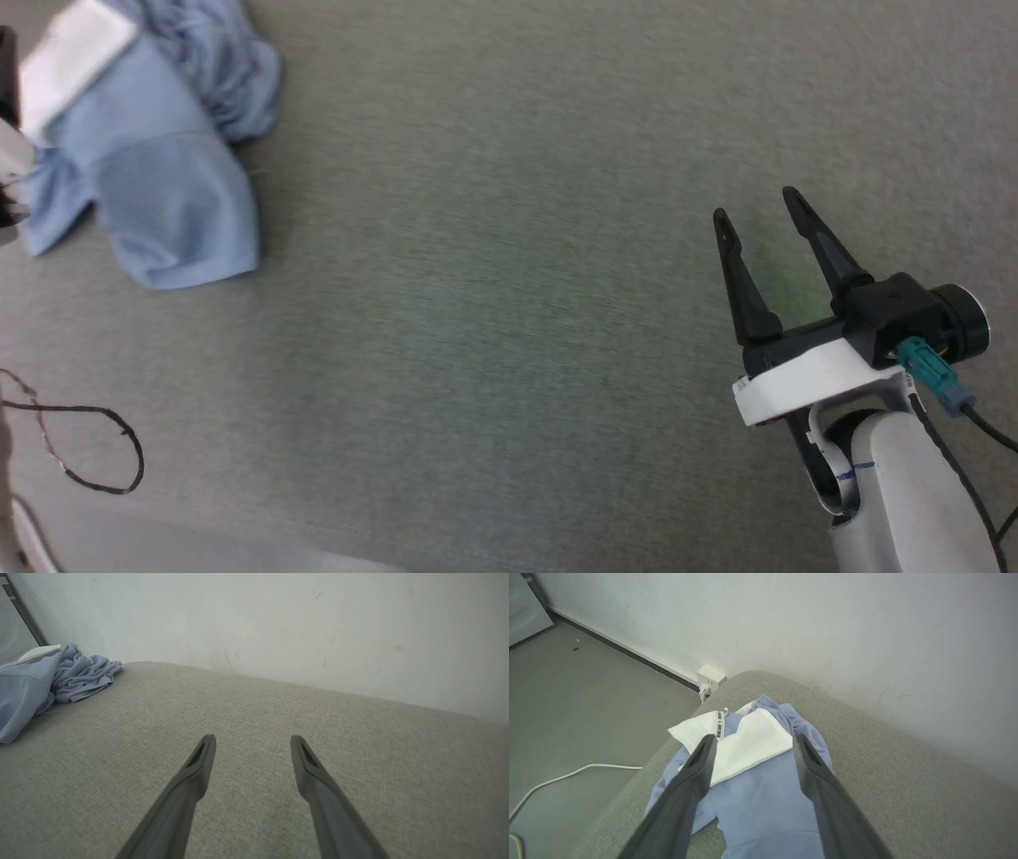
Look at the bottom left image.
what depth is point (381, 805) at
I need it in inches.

5.5

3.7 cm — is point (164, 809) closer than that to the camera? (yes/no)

no

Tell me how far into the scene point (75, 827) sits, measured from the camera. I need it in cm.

14.5

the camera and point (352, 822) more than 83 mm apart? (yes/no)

no

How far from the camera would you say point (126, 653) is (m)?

0.806

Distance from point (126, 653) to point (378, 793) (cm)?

95.8

